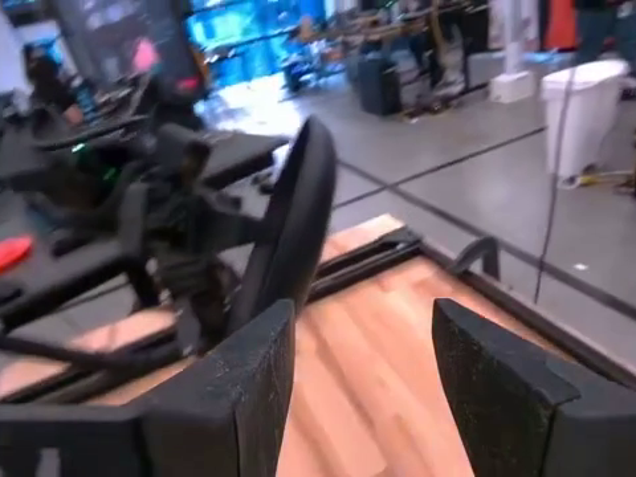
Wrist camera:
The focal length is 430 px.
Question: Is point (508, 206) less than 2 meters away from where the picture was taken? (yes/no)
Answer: no

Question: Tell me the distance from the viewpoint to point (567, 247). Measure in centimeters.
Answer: I'd estimate 213.8 centimeters.

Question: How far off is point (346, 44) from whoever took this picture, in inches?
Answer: Looks like 219.3 inches.

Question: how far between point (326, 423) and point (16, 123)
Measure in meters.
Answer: It comes to 0.423 meters.

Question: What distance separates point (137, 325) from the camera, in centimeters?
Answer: Around 74.0 centimeters.

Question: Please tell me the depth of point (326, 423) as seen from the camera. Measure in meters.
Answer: Somewhere near 0.496 meters.

